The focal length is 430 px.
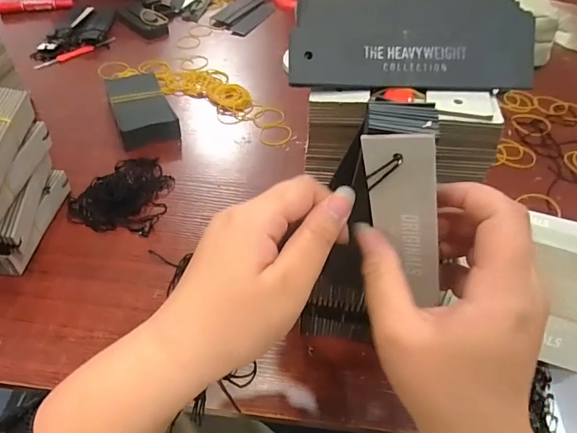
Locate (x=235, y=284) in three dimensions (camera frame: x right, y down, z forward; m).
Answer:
(-0.024, 0.031, 0.198)

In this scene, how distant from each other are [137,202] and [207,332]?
13.61 inches

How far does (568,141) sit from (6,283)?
726 millimetres

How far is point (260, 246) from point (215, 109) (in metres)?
0.47

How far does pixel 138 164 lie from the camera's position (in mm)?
545

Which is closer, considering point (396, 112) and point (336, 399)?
point (396, 112)

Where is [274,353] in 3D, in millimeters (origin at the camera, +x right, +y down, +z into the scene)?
(-13, 124, 390)

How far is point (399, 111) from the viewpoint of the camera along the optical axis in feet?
0.68

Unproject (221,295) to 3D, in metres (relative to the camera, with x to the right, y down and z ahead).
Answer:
(-0.031, 0.036, 0.197)

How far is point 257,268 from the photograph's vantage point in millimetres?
202

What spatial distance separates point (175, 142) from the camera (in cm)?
58.5

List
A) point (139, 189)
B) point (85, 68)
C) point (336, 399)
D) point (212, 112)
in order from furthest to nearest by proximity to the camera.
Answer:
point (85, 68) → point (212, 112) → point (139, 189) → point (336, 399)

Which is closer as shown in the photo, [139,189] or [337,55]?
[337,55]

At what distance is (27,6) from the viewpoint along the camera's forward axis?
0.81 m

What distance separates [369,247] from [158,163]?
0.40 metres

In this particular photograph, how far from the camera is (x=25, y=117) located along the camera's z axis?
0.40 metres

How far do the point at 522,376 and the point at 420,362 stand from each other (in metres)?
0.05

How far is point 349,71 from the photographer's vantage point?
236 millimetres

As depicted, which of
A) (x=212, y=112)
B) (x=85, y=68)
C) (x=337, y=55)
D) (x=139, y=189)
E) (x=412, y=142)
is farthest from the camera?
(x=85, y=68)

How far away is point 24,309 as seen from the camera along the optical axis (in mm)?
410

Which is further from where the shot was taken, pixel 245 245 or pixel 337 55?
pixel 337 55

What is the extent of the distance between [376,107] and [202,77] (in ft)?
1.76

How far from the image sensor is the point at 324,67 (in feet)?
0.77
